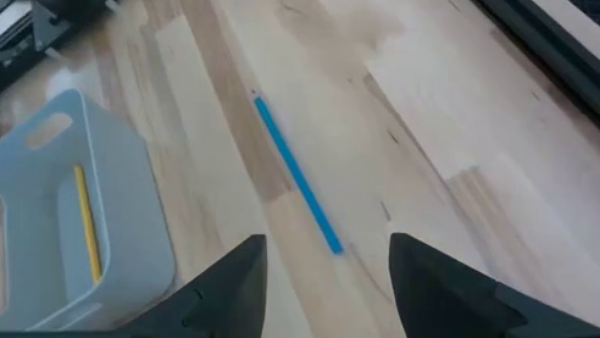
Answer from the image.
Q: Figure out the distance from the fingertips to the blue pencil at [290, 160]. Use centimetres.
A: 22.1 cm
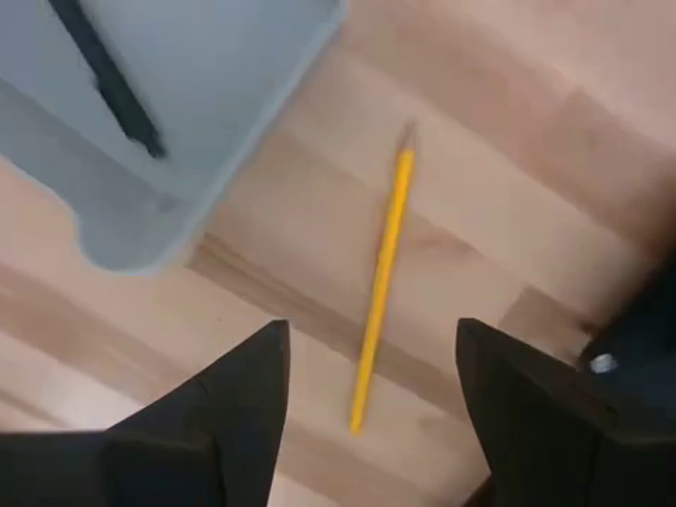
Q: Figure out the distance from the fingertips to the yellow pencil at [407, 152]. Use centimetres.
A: 12.5 cm
